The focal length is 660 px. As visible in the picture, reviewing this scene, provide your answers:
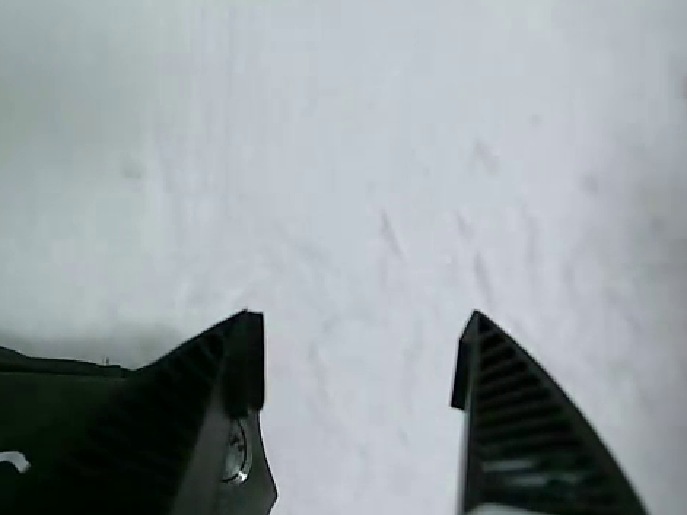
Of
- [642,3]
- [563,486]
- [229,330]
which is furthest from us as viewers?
[642,3]

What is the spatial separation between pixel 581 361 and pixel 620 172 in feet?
0.23

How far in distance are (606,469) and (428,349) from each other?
16.3cm

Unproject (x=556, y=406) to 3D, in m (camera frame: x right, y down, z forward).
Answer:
(0.032, 0.022, 0.102)

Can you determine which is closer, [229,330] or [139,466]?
[139,466]

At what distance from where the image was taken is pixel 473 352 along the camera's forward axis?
0.385 feet

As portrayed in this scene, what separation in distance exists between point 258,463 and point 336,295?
67 millimetres

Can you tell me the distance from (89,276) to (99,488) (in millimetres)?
176

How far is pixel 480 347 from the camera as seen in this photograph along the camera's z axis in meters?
0.12

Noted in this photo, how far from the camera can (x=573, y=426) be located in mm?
98

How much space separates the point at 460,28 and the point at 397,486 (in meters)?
0.17

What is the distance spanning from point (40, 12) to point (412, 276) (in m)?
0.17

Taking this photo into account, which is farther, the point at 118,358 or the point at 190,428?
the point at 118,358

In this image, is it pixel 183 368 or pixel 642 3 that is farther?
pixel 642 3

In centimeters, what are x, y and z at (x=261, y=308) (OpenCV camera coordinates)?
(-3.1, 1.9, 25.0)

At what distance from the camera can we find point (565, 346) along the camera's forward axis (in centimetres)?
25.4

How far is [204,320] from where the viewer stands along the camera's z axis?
9.84 inches

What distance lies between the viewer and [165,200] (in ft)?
0.80

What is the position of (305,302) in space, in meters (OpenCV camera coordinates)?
(-0.014, 0.017, 0.250)

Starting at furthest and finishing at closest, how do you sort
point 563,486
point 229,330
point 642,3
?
point 642,3 → point 229,330 → point 563,486

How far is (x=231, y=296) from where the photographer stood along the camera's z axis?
249 mm

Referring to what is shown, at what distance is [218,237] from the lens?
247 mm

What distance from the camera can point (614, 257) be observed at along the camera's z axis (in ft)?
0.82
